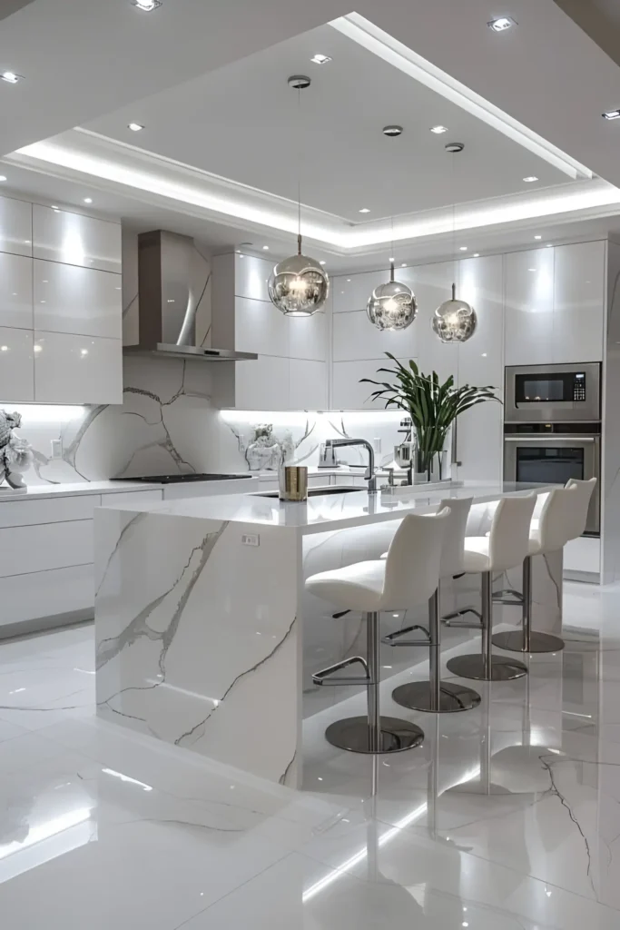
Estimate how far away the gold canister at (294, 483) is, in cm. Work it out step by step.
Edges: (293, 465), (293, 502)
Real size ≈ 17.0 cm
Apparent size = 502 − 465 = 37 px
Focal length ≈ 810 px
Distance from the camera = focal length × real size / apparent size = 810 × 17.0 / 37 = 372.2 cm
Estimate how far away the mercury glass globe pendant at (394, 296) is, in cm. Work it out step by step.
Edges: (391, 262), (391, 330)
Real size ≈ 38.0 cm
Apparent size = 330 − 262 = 68 px
Distance from the camera = focal length × real size / apparent size = 810 × 38.0 / 68 = 452.6 cm
